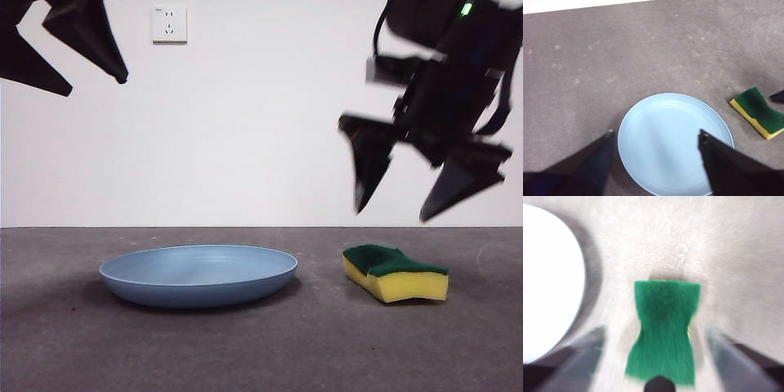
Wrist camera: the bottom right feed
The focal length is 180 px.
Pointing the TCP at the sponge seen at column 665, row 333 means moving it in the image down.
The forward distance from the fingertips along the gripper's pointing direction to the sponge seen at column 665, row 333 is 36 mm.
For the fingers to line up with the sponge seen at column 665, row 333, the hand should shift 9 mm to the right.
